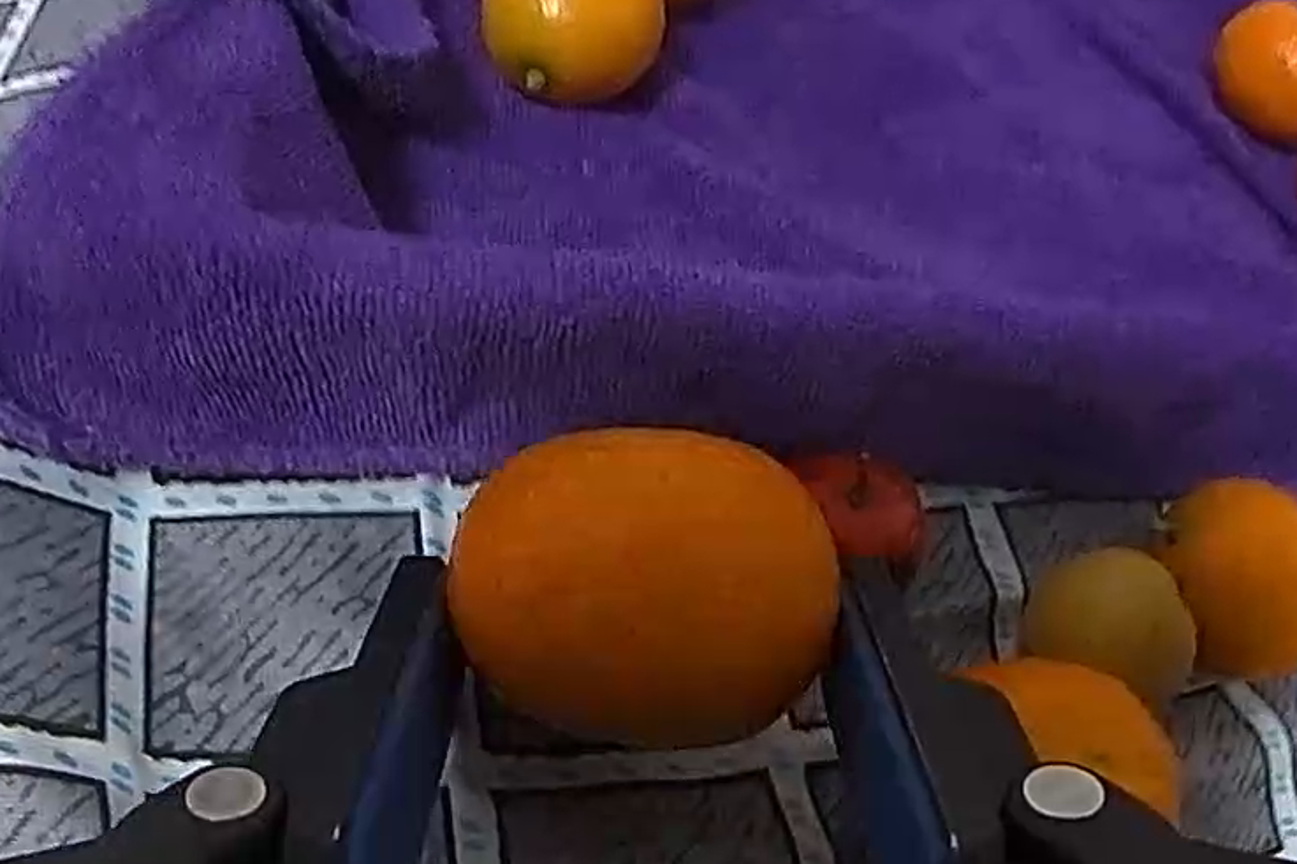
**What's the minimum gripper opening that fits around the large orange near (634,586), in meters? Tell me briefly.**
Probably around 0.040 m.

**distance from the purple towel near (926,197) to the large orange near (634,586), in meters? Answer in a sentence.**
My estimate is 0.133 m.

**farther from camera: the large orange near (634,586) or the small red fruit near (868,500)? Tell me briefly.**
The small red fruit.

**Looking at this photo, what's the depth of the purple towel near (926,197), in meters? Answer in a sentence.**
It's 0.211 m away.

